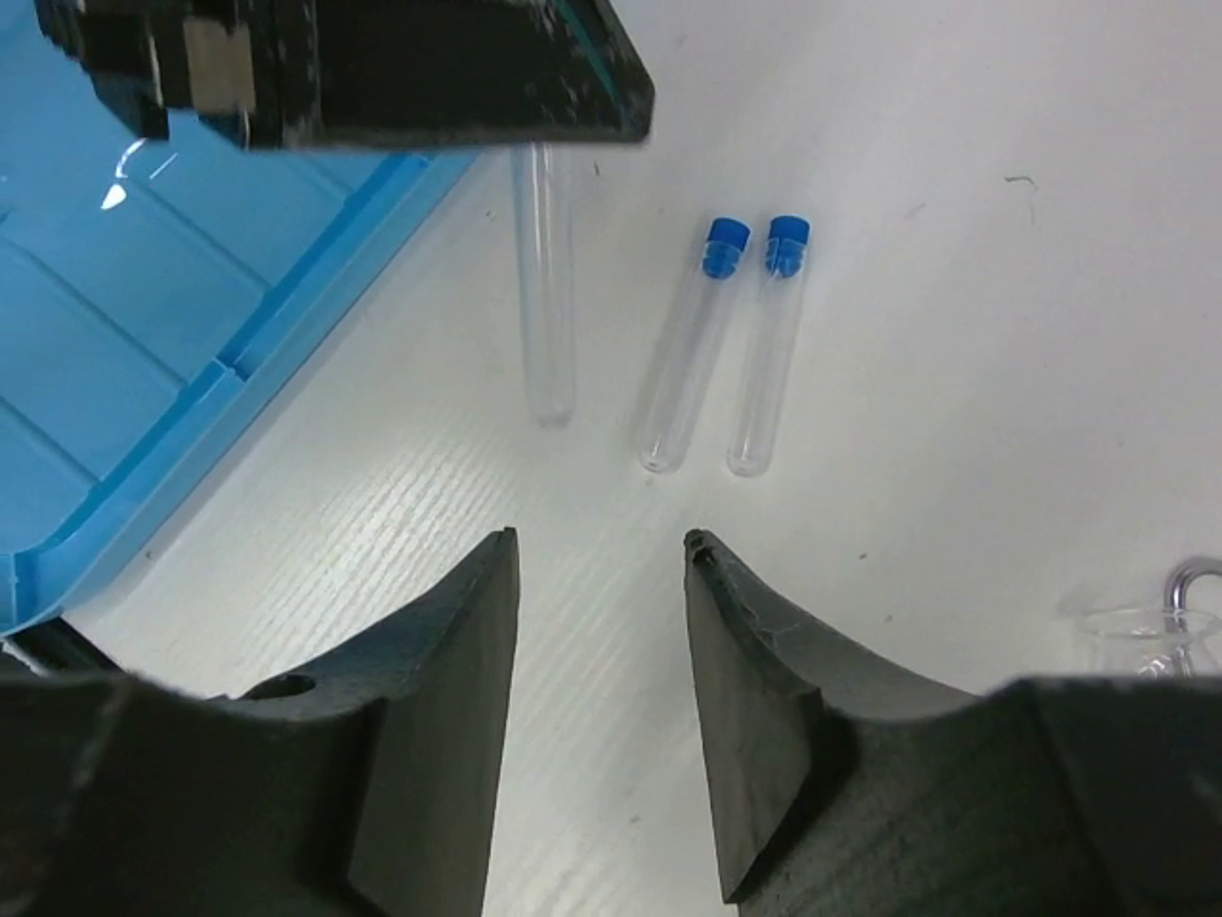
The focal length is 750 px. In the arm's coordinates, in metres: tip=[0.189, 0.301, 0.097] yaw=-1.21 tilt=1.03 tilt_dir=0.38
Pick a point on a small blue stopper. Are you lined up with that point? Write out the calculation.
Small blue stopper: pixel (728, 234)
Where the gripper would land if lowered straight down: (615, 554)
Gap right in the image ≈ 0.036 m
Gap up in the image ≈ 0.100 m
Image right, in the arm's axes = (cos(yaw), sin(yaw)) = (cos(-1.21), sin(-1.21)) = (0.353, -0.936)
Image up, in the arm's axes = (-sin(yaw), cos(yaw)) = (0.936, 0.353)
Move = gap right · image right + gap up · image up = 0.036 · (0.353, -0.936) + 0.100 · (0.936, 0.353) = (0.106, 0.002) m
Target = tip + move = (0.189, 0.301) + (0.106, 0.002) = (0.295, 0.303) m
Length of the move = √(0.106² + 0.002²) = 0.106 m
Lined up (within 0.02 m)? 0.106 ≥ 0.02, so no
